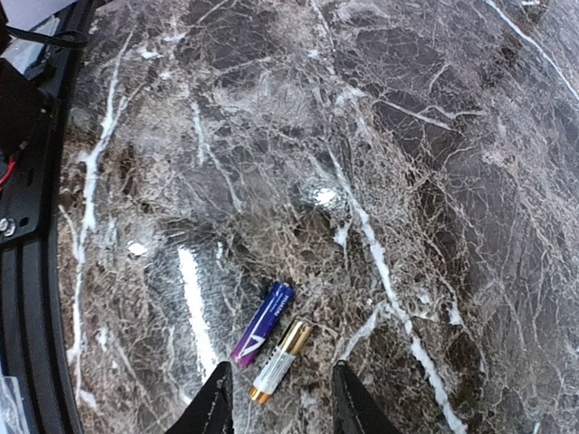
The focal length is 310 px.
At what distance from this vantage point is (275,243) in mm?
152

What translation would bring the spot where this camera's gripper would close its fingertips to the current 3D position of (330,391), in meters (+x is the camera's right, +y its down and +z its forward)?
(0.023, 0.030, 0.035)

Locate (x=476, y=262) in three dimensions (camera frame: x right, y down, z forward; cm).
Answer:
(10.1, 2.3, 13.8)

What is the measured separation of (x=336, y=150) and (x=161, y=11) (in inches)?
8.44

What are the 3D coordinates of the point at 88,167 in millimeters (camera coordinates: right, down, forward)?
(-130, -34, 180)

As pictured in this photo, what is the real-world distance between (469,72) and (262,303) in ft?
0.656

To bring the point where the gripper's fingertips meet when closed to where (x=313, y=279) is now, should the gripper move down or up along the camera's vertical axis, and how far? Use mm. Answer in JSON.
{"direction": "up", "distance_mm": 22}

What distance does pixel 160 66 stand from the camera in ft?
0.655

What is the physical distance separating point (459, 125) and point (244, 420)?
202mm

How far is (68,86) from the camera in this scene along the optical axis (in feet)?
0.689

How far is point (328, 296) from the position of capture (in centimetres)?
14.2

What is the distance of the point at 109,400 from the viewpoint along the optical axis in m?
0.135

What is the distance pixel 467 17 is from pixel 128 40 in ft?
0.954

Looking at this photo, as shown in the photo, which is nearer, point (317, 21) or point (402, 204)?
point (402, 204)

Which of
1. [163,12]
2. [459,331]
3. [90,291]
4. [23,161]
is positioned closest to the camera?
[459,331]

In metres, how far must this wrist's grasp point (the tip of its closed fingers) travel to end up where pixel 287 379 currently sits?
0.046

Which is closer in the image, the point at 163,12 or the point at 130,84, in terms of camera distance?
the point at 130,84

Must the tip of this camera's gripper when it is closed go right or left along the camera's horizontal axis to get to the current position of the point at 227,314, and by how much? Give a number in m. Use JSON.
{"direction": "left", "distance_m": 0.026}

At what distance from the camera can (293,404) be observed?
0.421 ft

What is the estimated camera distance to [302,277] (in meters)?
0.146

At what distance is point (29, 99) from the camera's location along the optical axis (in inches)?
6.59

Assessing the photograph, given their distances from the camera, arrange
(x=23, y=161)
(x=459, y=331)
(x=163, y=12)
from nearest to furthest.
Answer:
(x=459, y=331) < (x=23, y=161) < (x=163, y=12)

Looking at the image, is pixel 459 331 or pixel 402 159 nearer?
pixel 459 331

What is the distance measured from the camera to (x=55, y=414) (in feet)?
0.437

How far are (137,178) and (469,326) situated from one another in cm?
20.2

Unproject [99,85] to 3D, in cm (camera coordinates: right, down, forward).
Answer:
(-14.6, -10.6, 20.4)

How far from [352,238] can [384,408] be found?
0.086 meters
